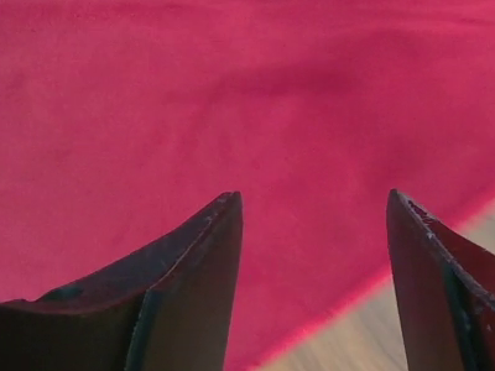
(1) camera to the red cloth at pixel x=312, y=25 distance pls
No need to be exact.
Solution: around 193 mm
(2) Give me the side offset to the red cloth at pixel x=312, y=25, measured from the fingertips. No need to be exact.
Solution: left 1 mm
